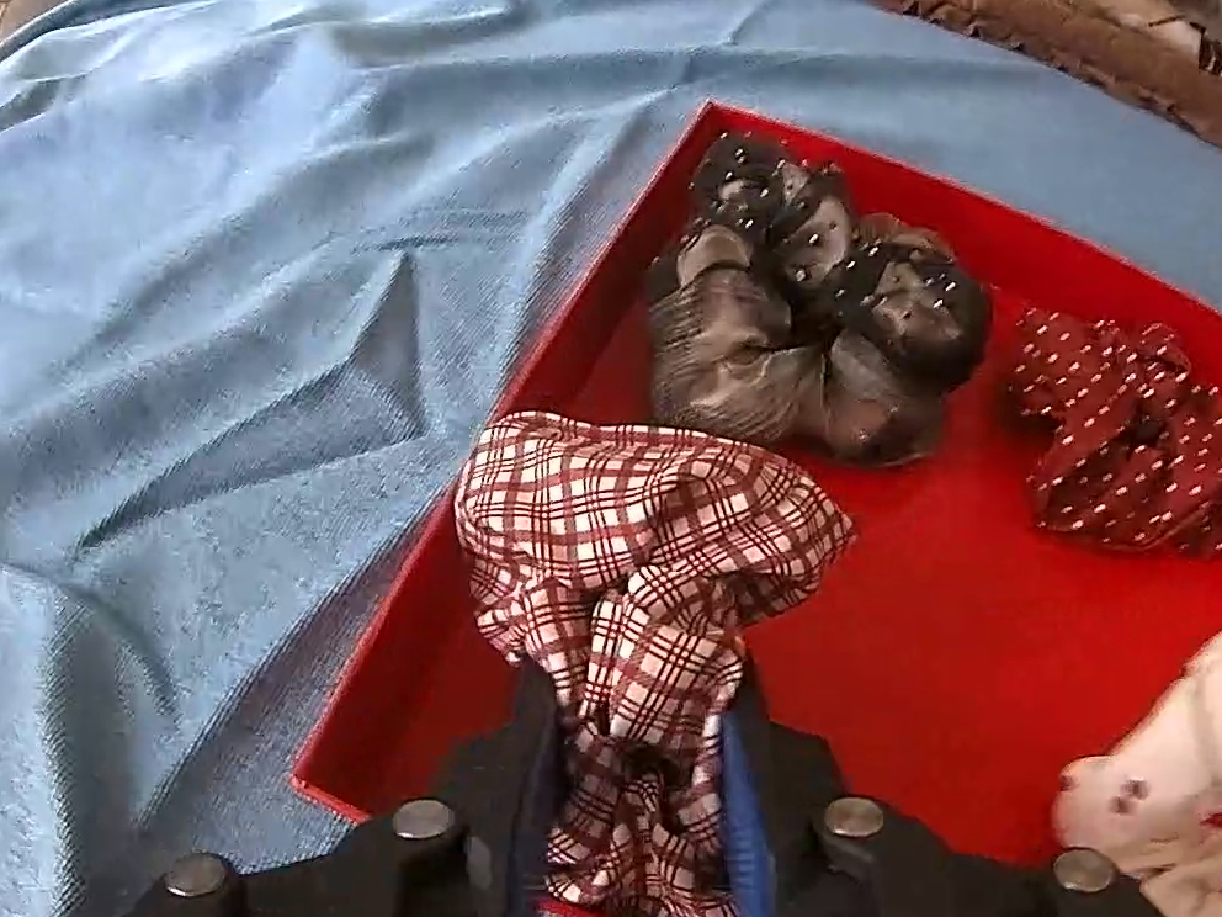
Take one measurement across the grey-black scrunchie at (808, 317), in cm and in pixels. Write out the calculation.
Actual span ≈ 8.4 cm
Opposite edges: (655, 258), (960, 385)
Apparent span = √((960 - 655)² + (385 - 258)²) = 330 px
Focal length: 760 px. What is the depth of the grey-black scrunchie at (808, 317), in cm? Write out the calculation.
Depth = focal length × actual span / apparent span = 760 × 8.4 / 330 = 19.3 cm
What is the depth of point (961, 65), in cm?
35.6
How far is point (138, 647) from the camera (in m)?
0.15
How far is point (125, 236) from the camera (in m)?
0.23
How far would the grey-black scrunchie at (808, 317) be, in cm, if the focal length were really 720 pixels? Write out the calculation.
Depth = focal length × actual span / apparent span = 720 × 8.4 / 330 = 18.3 cm
